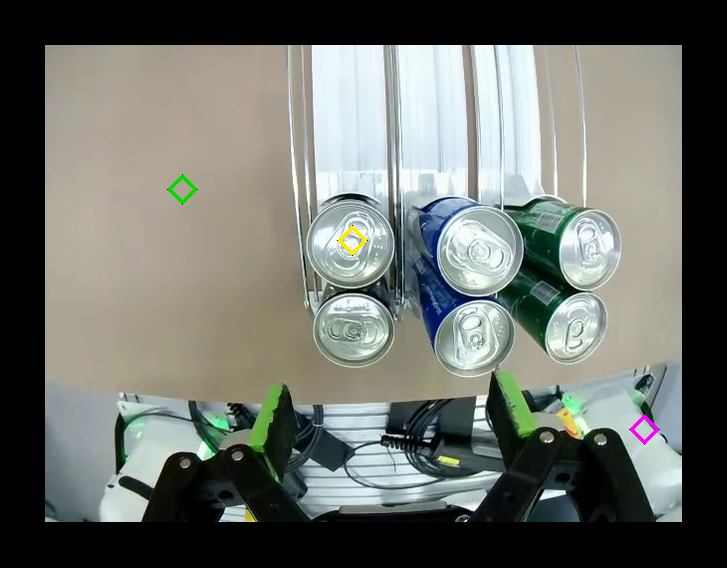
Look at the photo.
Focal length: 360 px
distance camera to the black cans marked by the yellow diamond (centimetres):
20.7
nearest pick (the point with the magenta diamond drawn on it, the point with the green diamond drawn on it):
point with the green diamond drawn on it
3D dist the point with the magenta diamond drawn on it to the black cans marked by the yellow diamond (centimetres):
59.6
